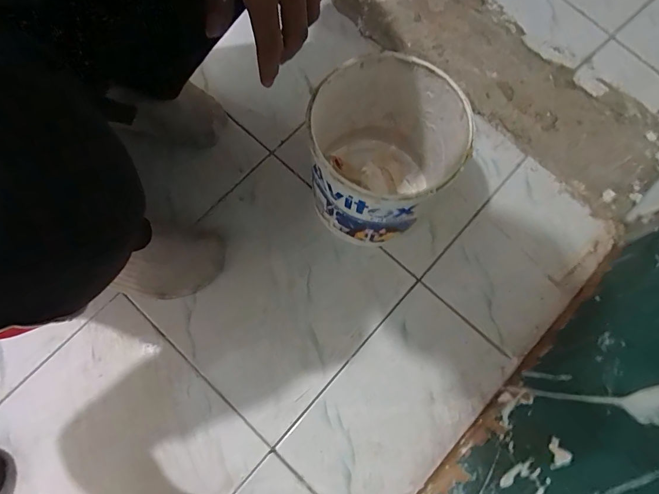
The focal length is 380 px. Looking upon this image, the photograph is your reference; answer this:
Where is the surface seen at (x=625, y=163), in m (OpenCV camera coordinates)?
(0.472, -0.133, 0.616)

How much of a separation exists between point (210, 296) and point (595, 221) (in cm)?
58.8

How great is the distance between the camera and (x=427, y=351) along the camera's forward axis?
0.53m

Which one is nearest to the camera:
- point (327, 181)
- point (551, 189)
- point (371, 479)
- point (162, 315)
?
point (327, 181)

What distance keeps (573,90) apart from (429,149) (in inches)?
13.23

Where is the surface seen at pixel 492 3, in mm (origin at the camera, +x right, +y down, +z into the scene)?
(299, -448, 709)

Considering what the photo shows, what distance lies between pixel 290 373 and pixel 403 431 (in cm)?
16.5

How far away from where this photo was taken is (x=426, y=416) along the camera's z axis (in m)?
0.50

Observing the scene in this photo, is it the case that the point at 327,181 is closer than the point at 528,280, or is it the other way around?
the point at 327,181

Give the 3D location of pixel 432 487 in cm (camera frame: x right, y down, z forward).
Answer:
(12.0, 28.1, 44.8)

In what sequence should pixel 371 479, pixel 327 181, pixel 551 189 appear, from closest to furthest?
pixel 327 181, pixel 371 479, pixel 551 189

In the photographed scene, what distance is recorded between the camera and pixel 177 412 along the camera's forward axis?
49.6 centimetres

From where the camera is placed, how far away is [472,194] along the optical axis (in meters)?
0.60

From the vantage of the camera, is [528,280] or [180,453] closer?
[180,453]

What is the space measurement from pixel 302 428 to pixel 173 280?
0.26 meters

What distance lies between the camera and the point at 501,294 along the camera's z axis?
0.55m

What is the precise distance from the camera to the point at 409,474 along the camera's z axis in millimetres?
483

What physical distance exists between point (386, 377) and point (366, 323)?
0.248 ft

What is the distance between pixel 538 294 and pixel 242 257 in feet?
1.40

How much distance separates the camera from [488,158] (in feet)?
2.04

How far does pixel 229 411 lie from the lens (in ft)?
1.63

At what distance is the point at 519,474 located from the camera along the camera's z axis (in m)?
0.34

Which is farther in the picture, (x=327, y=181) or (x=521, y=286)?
(x=521, y=286)
